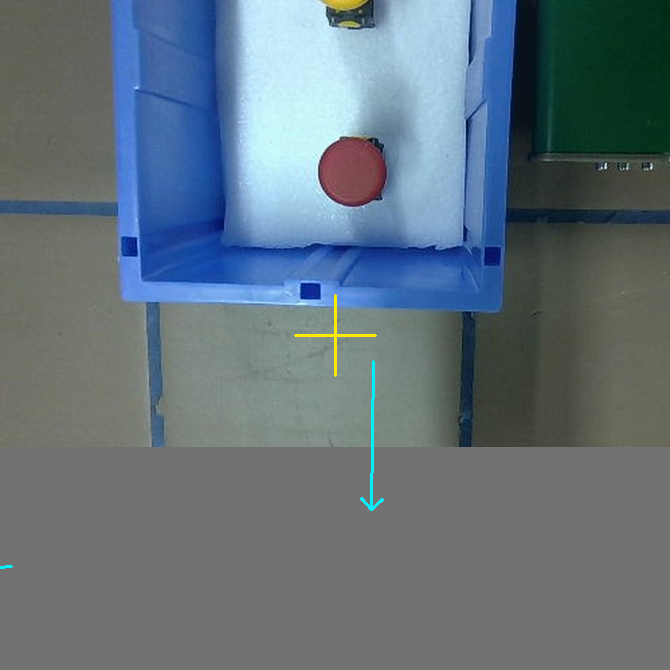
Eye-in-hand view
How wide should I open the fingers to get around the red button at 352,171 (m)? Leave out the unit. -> 0.038
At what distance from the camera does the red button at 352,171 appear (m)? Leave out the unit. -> 0.343
